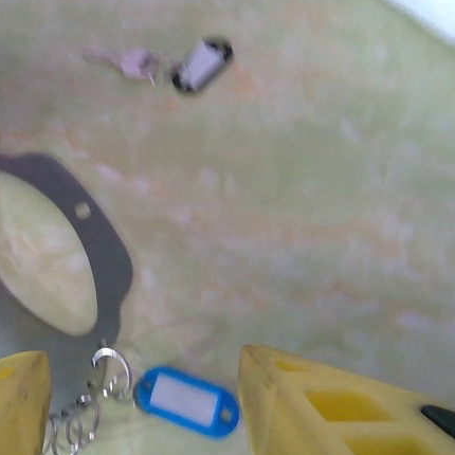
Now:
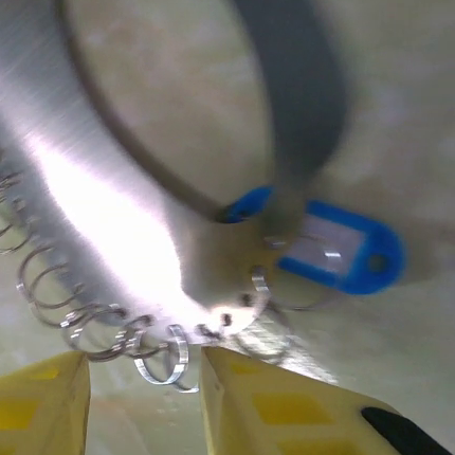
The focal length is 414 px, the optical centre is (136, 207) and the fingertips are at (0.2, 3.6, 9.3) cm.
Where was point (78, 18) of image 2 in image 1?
out of view
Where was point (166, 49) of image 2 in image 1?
[30, 253]
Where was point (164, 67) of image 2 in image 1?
[29, 263]
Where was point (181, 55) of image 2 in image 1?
[39, 257]
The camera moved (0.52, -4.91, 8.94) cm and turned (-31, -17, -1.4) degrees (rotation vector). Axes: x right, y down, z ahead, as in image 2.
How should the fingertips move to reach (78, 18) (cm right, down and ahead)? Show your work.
In image 1: out of view, so can't triangulate
Depth by eye: about 14.1 cm
Right of the camera = (x - centre x) * depth / focal length = (78 - 136) * 14.1 / 414 = -2.0 cm
Down from the camera = (y - centre y) * depth / focal length = (18 - 207) * 14.1 / 414 = -6.4 cm
From the fingertips = (right, down, depth) - fingertips = (-2.0, -6.4, 14.1) - (0.2, 3.6, 9.3) = (-2.2, -10.0, 4.8) cm
Would the fingertips close on that exact spot? no
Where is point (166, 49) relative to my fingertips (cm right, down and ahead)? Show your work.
In image 1: (30, 253)
Lens distortion: too large to triangulate
Depth by eye: about 13.2 cm
Right of the camera = (x - centre x) * depth / focal length = (166 - 136) * 13.2 / 414 = 1.0 cm
Down from the camera = (y - centre y) * depth / focal length = (49 - 207) * 13.2 / 414 = -5.0 cm
From the fingertips = (right, down, depth) - fingertips = (1.0, -5.0, 13.2) - (0.2, 3.6, 9.3) = (0.8, -8.6, 3.9) cm
Would the fingertips close on that exact spot? no
